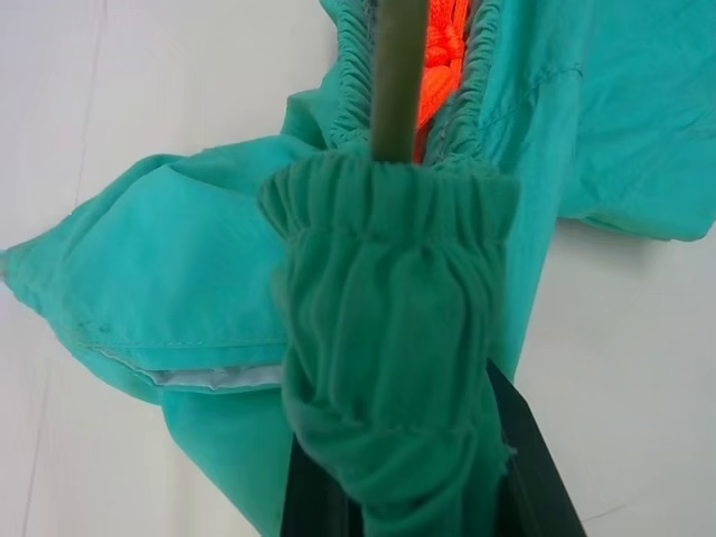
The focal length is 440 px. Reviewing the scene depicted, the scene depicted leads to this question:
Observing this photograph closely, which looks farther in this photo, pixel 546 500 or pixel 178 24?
pixel 178 24

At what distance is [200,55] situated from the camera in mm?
235

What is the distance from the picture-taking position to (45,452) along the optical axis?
0.23 meters

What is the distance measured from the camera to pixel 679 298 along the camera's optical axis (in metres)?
0.17

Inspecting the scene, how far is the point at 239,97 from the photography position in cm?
22.7

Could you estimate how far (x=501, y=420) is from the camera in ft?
0.22

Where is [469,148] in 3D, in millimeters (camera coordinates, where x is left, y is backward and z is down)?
(-21, -83, -23)

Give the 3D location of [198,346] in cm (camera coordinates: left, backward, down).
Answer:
(4.0, -11.0, 1.9)

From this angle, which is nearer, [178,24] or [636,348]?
[636,348]

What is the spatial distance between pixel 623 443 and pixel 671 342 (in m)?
0.04

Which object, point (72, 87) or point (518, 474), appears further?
point (72, 87)

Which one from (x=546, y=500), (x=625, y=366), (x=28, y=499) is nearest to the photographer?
(x=546, y=500)

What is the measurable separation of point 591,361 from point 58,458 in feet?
0.88

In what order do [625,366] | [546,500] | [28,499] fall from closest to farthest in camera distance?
1. [546,500]
2. [625,366]
3. [28,499]

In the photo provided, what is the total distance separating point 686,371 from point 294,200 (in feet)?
0.58

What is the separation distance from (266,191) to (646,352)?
16.9 centimetres

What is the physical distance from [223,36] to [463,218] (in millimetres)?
229

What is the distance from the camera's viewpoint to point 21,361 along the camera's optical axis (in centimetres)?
24.5

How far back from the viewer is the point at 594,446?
0.17 m

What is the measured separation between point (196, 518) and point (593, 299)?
8.12 inches

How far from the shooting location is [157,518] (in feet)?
0.71

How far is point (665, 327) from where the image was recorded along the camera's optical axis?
0.554 feet

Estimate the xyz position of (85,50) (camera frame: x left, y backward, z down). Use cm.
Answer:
(15.9, -25.2, -12.9)
